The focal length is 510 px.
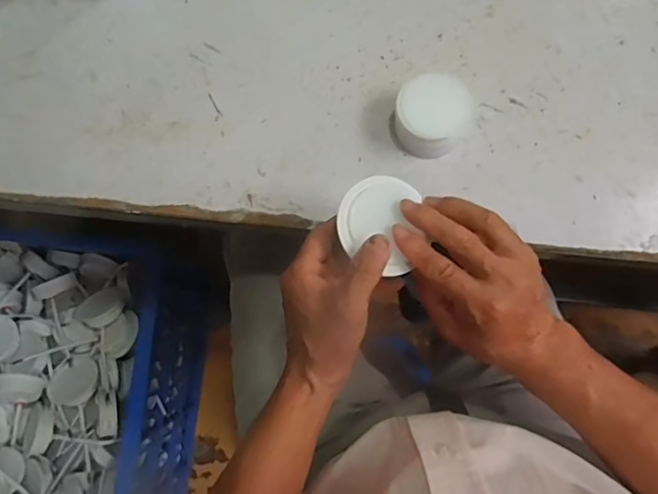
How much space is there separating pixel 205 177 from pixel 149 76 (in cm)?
11.6

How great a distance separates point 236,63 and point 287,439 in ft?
1.088

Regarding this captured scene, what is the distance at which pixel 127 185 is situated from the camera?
0.461 metres

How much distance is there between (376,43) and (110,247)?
1.808 feet

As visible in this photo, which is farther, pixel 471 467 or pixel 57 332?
pixel 57 332

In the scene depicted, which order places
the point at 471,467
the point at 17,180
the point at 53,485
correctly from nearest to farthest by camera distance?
the point at 471,467
the point at 17,180
the point at 53,485

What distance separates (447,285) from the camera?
355 mm

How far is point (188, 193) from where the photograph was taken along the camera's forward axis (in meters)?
0.459

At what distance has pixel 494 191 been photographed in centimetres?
45.6

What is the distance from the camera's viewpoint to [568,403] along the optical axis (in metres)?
0.376

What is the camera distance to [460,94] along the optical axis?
1.407 feet

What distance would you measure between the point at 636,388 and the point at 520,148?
0.212 meters

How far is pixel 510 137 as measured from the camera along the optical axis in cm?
46.4

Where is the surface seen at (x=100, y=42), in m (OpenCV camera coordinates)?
(-0.223, -0.200, 0.480)

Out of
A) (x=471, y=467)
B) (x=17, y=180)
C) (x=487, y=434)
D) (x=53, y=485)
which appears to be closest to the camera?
(x=471, y=467)

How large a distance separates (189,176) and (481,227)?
25.9cm

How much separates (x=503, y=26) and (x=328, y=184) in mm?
232

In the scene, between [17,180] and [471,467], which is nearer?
[471,467]

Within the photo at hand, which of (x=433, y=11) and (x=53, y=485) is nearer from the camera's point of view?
(x=433, y=11)

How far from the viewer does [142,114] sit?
469mm

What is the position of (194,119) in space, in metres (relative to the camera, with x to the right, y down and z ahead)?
(-0.126, -0.120, 0.469)

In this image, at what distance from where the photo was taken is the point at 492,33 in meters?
0.480

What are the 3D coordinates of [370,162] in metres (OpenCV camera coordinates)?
(0.037, -0.079, 0.461)
